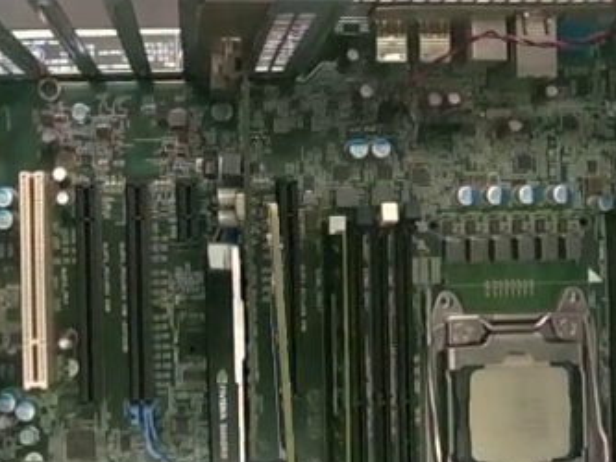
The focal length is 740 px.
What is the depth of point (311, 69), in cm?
30.9
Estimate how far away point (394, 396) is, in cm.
30.7
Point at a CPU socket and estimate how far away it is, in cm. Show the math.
Location: (515, 425)
Edge pixels: (428, 413), (600, 408)
Size in pixels = √((600 - 428)² + (413 - 408)²) = 172 px
True size ≈ 7.5 cm
Distance from the camera = focal length · true size / size in pixels = 740 · 7.5 / 172 = 32.3 cm
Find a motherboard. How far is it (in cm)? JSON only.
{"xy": [400, 270], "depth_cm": 30.8}
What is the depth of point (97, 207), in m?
0.295
